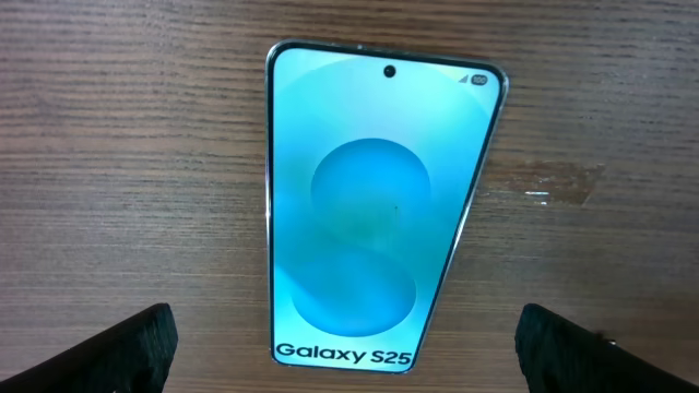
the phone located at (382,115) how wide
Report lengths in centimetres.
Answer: 7.1 cm
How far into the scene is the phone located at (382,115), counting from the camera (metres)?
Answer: 0.109 m
